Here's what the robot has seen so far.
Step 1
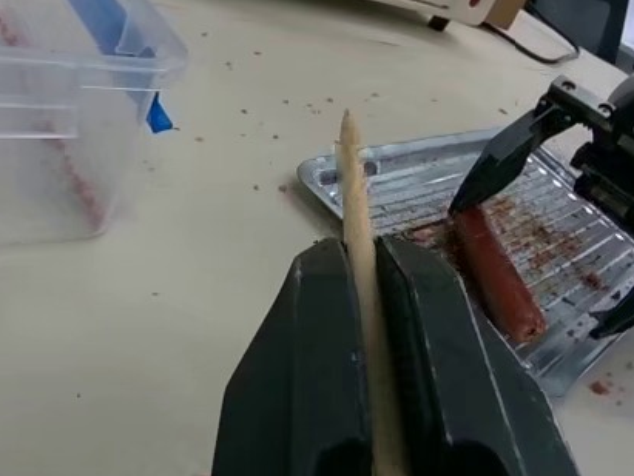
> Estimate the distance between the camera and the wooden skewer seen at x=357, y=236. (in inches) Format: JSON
{"estimate_in": 3.9}
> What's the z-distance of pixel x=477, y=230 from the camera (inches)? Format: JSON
{"estimate_in": 11.0}
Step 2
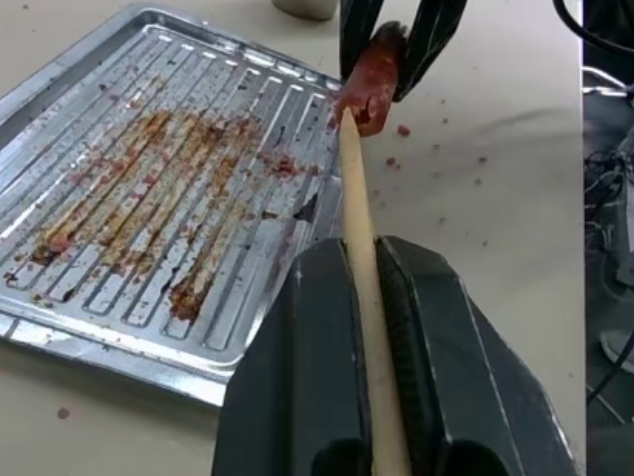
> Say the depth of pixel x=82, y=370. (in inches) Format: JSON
{"estimate_in": 6.8}
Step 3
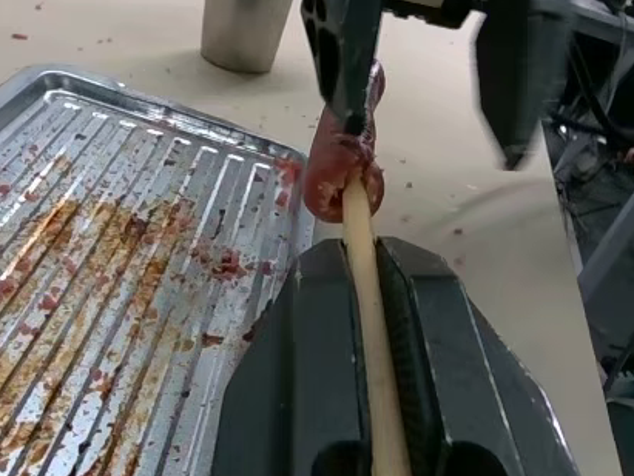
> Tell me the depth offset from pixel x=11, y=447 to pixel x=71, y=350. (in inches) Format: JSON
{"estimate_in": 1.0}
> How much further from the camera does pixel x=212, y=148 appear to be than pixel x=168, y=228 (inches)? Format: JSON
{"estimate_in": 2.2}
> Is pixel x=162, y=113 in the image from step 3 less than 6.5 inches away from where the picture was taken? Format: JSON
{"estimate": false}
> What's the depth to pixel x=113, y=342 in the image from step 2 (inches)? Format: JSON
{"estimate_in": 7.0}
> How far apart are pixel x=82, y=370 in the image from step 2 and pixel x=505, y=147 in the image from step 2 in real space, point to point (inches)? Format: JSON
{"estimate_in": 10.4}
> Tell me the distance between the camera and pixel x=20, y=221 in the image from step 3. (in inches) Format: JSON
{"estimate_in": 8.1}
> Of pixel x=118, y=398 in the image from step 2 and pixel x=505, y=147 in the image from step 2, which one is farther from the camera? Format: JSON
{"estimate": "pixel x=505, y=147 in the image from step 2"}
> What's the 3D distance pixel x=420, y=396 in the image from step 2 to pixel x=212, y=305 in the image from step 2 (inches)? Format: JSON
{"estimate_in": 5.6}
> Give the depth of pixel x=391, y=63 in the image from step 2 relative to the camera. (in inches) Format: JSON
{"estimate_in": 8.7}
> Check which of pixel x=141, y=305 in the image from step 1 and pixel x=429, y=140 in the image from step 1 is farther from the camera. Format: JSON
{"estimate": "pixel x=429, y=140 in the image from step 1"}
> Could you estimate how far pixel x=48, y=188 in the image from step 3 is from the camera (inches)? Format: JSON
{"estimate_in": 8.8}
